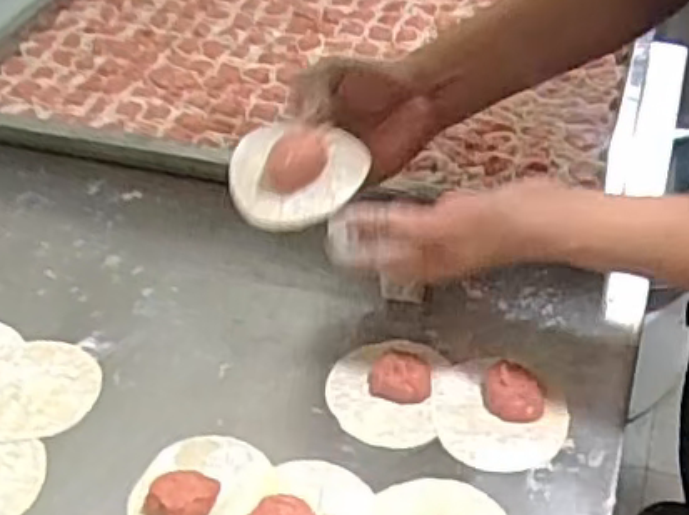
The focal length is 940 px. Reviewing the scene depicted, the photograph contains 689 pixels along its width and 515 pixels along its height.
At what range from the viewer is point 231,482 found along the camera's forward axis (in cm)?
55.8

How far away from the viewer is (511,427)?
22.59 inches

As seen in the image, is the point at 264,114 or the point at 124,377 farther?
the point at 264,114

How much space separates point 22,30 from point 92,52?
0.102m

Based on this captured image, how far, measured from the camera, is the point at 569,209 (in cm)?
50.9

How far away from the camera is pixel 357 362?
616 mm

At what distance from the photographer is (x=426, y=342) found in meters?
0.628

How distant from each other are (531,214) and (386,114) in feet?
0.484

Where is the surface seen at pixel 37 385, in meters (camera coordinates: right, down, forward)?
(-0.199, 0.083, 0.622)

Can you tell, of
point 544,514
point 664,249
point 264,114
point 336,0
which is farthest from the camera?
point 336,0

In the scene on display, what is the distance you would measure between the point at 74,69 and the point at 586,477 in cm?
57.2

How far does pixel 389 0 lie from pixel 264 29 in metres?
0.130

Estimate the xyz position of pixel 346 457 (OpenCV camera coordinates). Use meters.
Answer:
(0.001, 0.118, 0.566)

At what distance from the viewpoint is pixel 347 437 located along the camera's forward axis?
0.575 meters

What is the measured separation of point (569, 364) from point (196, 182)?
329mm

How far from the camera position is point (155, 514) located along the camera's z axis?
53.9 cm

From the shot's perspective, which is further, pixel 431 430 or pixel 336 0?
pixel 336 0

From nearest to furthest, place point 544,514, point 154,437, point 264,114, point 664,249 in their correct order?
point 664,249 < point 544,514 < point 154,437 < point 264,114

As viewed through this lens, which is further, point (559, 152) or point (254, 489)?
point (559, 152)

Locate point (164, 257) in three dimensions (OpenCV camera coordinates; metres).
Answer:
(-0.133, 0.000, 0.701)

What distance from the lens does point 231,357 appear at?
637 millimetres

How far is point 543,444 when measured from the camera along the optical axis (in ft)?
1.853

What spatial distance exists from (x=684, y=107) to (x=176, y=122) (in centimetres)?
54.3
